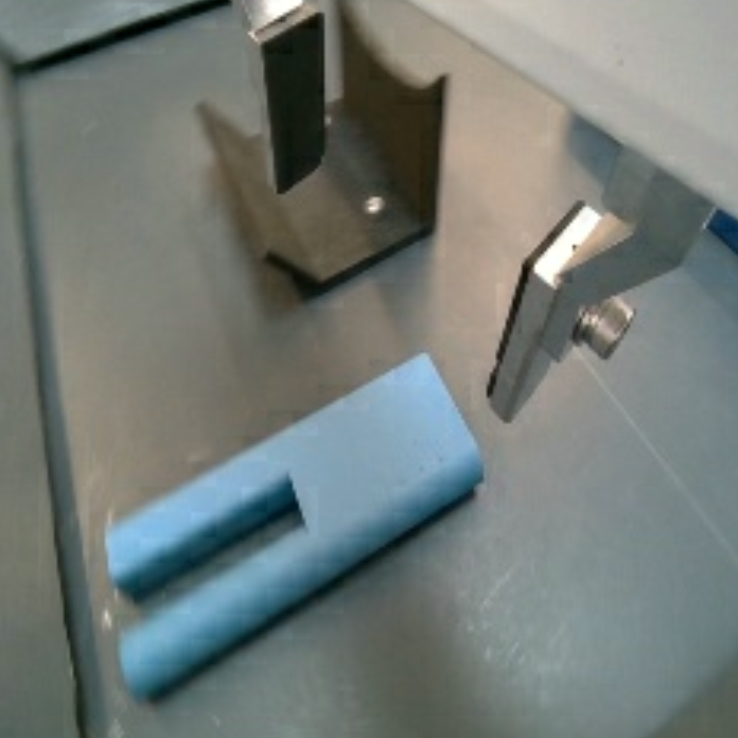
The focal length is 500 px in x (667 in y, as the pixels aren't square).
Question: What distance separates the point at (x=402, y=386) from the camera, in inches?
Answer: 8.9

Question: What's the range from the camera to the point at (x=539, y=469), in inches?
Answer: 8.9

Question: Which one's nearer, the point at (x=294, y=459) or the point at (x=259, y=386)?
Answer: point at (x=294, y=459)

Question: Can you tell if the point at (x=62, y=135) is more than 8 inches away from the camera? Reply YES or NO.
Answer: YES.

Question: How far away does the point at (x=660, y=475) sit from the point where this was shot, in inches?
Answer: 8.8

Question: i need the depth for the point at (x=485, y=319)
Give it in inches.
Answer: 10.5

